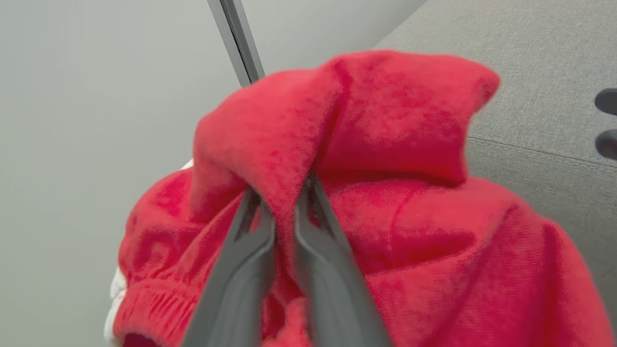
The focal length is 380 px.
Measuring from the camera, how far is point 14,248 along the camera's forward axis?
0.474m

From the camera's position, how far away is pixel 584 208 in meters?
0.355

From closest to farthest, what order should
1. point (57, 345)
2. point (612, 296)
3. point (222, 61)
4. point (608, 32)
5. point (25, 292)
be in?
1. point (612, 296)
2. point (608, 32)
3. point (25, 292)
4. point (57, 345)
5. point (222, 61)

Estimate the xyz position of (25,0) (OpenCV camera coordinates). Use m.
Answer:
(-0.338, -0.207, 0.423)

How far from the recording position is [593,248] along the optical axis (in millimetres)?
365

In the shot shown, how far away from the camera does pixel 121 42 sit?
525 mm

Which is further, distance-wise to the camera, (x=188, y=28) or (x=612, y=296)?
(x=188, y=28)

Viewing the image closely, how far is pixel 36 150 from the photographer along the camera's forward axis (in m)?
0.470

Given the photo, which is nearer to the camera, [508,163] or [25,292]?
[508,163]

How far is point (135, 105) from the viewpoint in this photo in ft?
1.846

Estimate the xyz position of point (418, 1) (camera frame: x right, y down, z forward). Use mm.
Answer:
(365, -573, 1250)

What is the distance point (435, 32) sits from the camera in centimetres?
57.0

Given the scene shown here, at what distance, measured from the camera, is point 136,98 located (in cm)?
56.0

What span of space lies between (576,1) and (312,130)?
0.585 meters

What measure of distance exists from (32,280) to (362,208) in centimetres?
57.2

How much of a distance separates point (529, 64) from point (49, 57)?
0.580 metres

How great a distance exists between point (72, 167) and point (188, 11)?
30.1 cm

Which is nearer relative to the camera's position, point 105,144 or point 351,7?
point 105,144

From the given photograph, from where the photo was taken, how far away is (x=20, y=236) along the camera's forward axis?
0.477m

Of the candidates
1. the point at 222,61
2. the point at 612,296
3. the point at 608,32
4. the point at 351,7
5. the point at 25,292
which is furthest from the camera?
the point at 351,7

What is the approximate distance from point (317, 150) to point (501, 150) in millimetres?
354

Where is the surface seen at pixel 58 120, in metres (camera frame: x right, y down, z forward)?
(-0.330, -0.070, 0.483)

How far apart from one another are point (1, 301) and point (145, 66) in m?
0.372
